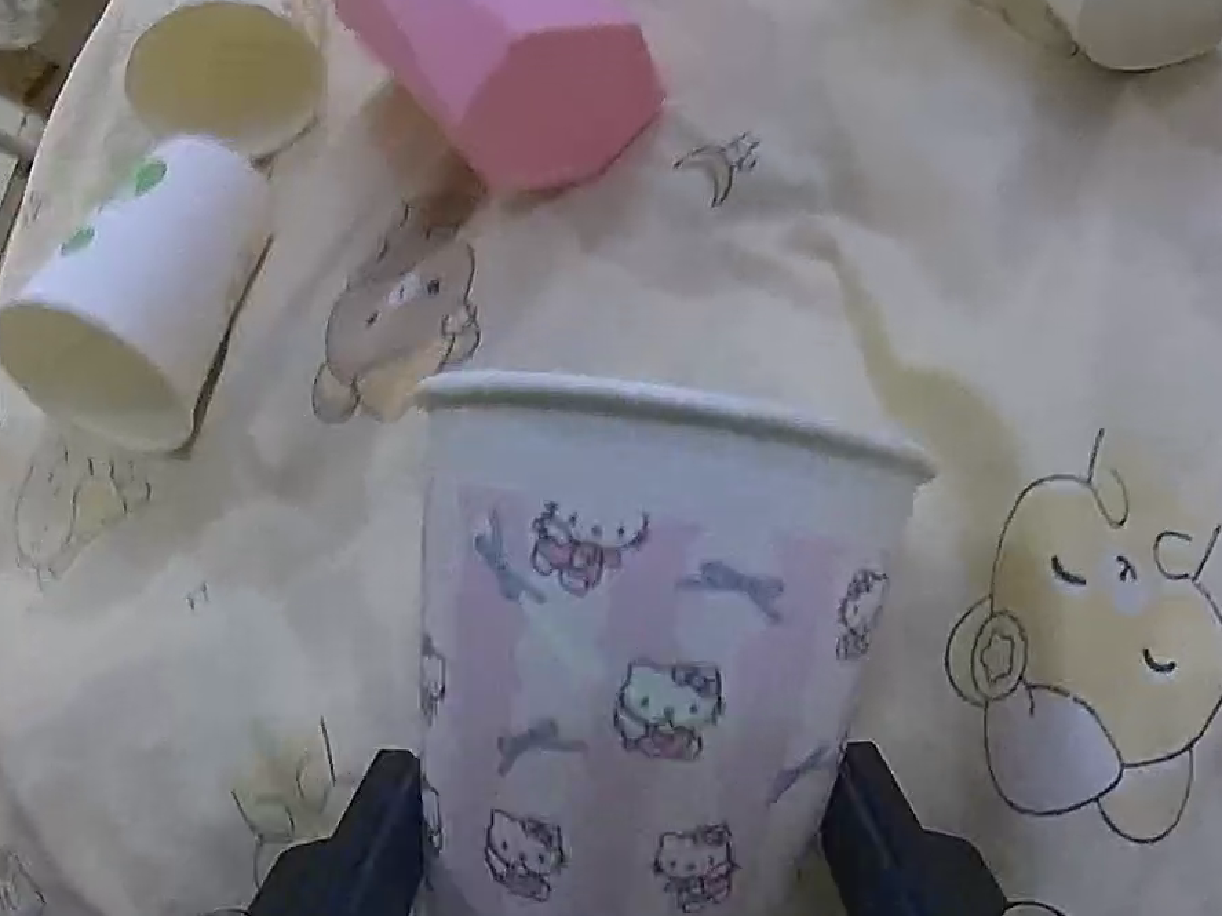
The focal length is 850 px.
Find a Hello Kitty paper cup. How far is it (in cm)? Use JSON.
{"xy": [656, 576], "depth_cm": 8.1}
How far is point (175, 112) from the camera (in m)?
0.234
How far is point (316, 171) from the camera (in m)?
0.239
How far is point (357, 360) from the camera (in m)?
0.205
